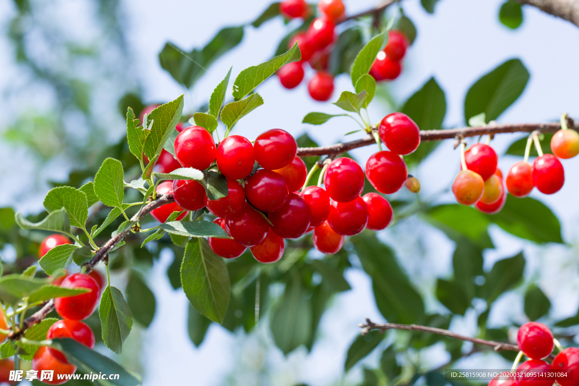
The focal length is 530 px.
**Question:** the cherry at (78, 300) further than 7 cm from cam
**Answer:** Yes

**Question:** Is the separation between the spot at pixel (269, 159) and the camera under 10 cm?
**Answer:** No

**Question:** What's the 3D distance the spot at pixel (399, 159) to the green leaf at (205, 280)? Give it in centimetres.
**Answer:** 8.3 cm

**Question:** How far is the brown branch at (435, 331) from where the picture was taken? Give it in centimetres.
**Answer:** 19.5 cm

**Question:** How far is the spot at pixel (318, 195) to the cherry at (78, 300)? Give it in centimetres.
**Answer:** 8.8 cm

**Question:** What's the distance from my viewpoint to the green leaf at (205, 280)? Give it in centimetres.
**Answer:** 19.2 cm

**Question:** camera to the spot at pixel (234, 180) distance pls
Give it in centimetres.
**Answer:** 16.7 cm

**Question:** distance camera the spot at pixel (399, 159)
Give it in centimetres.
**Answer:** 19.0 cm

